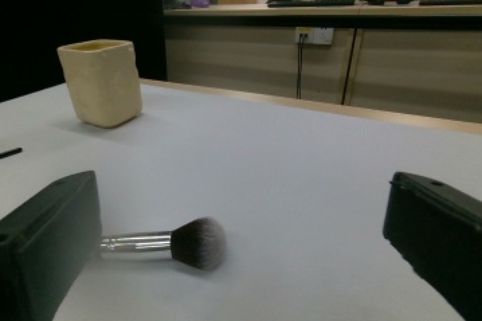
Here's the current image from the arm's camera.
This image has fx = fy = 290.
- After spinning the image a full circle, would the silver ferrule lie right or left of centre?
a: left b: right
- a
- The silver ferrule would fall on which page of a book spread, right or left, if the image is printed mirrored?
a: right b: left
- a
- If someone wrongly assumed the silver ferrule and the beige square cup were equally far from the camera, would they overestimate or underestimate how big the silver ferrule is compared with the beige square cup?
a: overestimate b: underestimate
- a
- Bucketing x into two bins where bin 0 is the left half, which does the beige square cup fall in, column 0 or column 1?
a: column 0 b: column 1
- a
